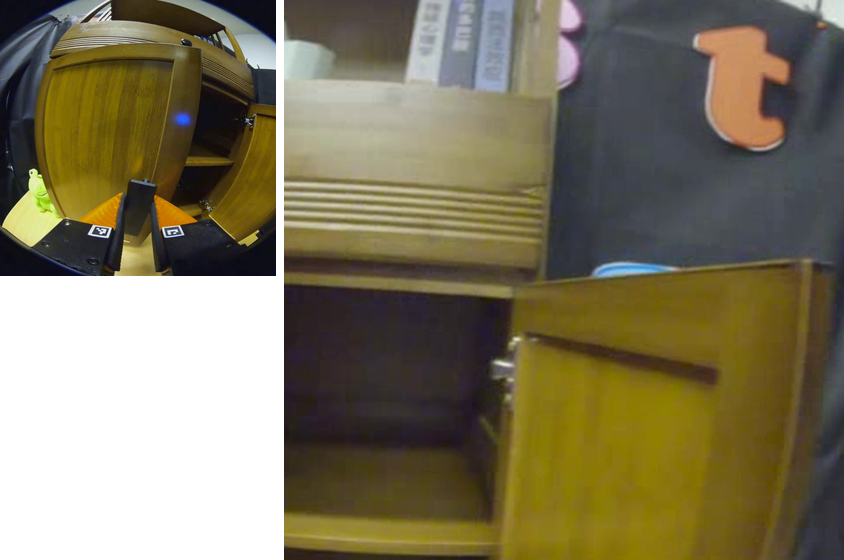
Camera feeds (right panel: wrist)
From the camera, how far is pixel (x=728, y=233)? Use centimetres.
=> 76.6cm
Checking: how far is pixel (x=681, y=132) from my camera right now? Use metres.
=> 0.798m
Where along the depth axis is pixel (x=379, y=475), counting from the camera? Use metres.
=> 0.453m
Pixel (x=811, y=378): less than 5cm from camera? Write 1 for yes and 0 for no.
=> 0
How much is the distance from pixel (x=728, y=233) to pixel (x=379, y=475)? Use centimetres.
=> 57.5cm
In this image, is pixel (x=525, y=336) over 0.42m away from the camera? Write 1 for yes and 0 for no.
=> 0
